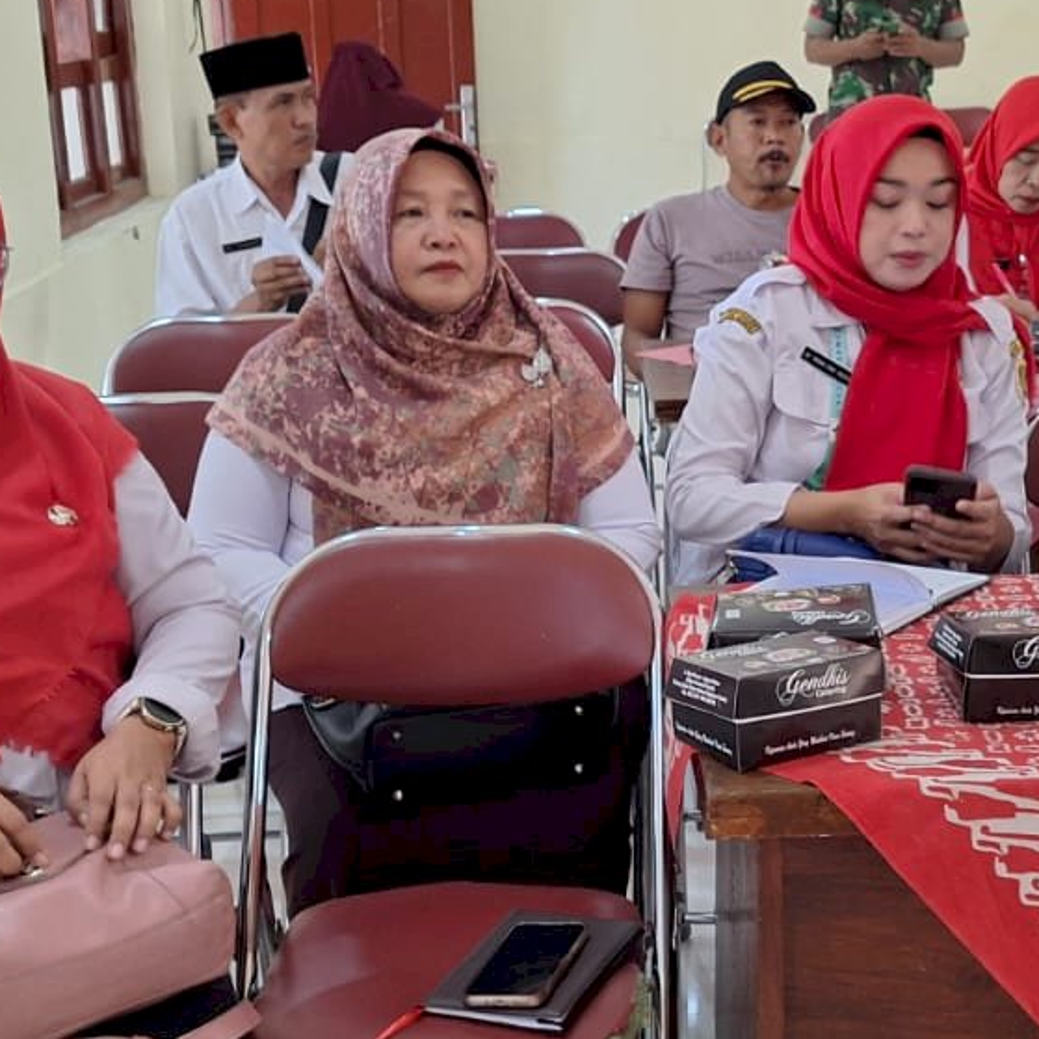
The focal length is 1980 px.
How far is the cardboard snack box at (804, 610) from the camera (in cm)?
186.3
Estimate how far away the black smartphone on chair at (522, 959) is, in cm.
188.6
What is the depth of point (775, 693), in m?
1.686
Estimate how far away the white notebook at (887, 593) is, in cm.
210.9
